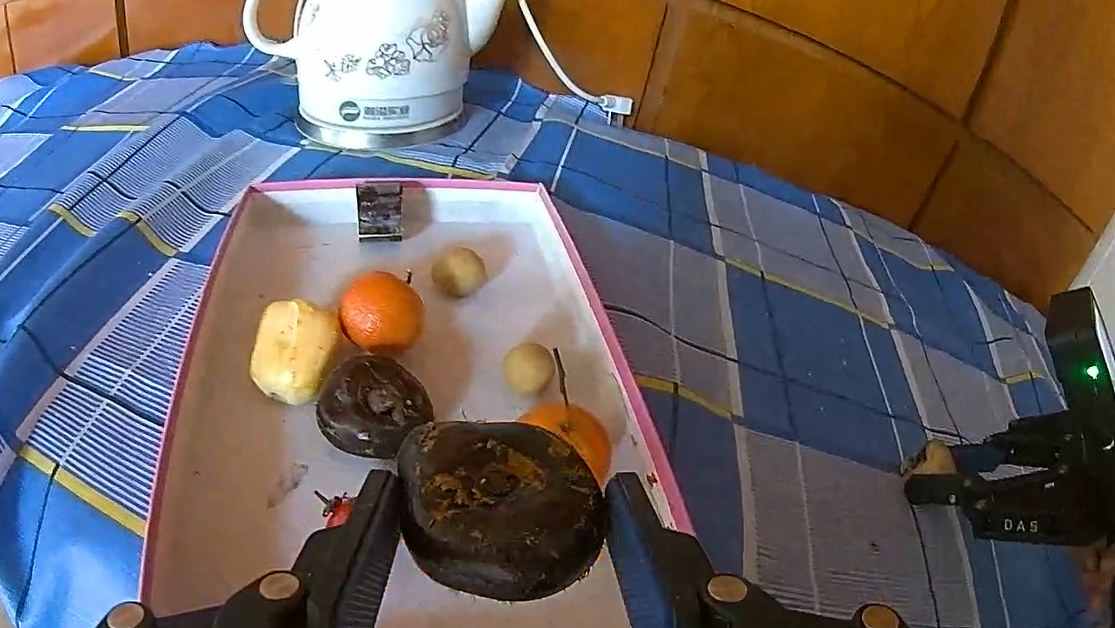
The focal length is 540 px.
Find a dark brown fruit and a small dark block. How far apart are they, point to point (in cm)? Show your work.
Dark brown fruit: at (503, 507), depth ~ 10.5 cm
Small dark block: at (380, 211), depth ~ 28.8 cm
Gap across the image ~ 12.6 cm
Depth gap = 28.8 - 10.5 = 18.3 cm
Straight-line distance = sqrt(gap across the image**2 + depth gap**2) = sqrt(12.6**2 + 18.3**2) = 22.2 cm
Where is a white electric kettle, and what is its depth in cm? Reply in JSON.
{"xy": [380, 37], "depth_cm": 34.4}
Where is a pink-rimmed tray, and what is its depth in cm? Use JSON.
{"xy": [606, 342], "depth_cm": 24.1}
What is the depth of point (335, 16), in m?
0.339
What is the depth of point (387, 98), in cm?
37.9
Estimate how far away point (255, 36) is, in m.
0.373
